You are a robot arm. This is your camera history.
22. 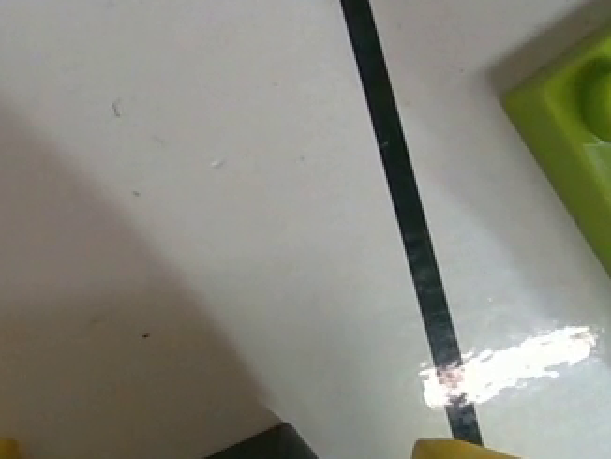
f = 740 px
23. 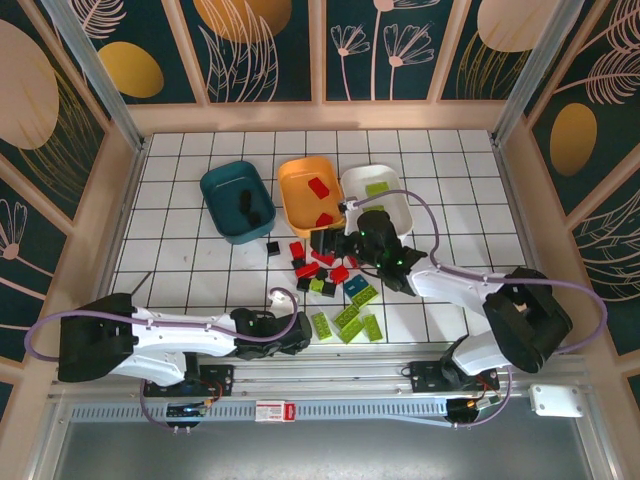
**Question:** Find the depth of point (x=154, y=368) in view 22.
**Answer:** around 0.095 meters

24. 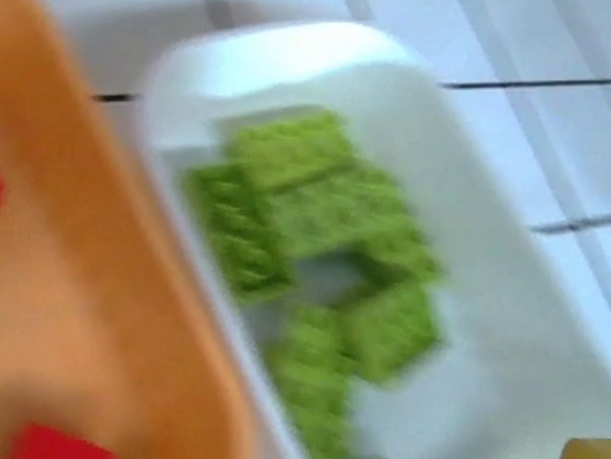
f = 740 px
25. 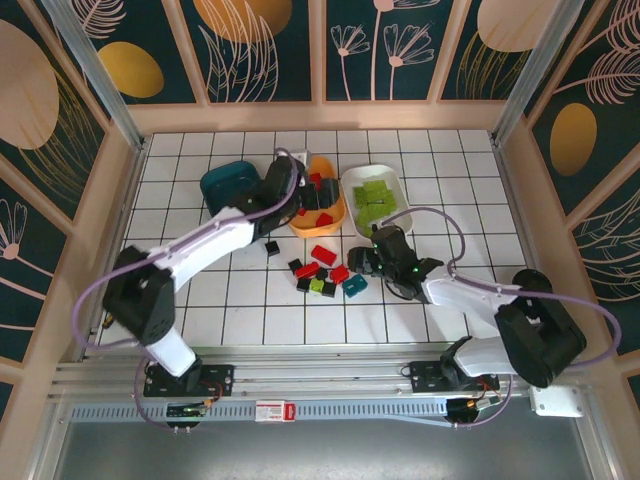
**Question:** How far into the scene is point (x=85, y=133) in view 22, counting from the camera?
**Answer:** around 0.091 meters

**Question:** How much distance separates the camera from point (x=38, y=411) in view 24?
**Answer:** around 0.267 meters

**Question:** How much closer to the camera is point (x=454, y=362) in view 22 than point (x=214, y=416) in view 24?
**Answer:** 0.139 meters

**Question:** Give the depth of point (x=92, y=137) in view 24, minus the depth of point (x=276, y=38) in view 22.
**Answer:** 0.160 meters

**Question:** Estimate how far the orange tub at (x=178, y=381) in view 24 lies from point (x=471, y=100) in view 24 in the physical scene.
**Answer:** around 0.291 meters

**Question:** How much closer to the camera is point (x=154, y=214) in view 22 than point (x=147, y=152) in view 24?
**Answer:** 0.167 meters

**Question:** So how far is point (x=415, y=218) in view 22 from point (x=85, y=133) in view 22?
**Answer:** around 0.046 meters

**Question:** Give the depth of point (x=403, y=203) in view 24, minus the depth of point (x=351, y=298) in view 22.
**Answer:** 0.272 meters

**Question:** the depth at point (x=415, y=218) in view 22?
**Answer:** around 0.104 meters

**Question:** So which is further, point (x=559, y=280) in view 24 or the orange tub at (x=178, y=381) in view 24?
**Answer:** point (x=559, y=280) in view 24

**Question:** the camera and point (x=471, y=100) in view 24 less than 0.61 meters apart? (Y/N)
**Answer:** Y

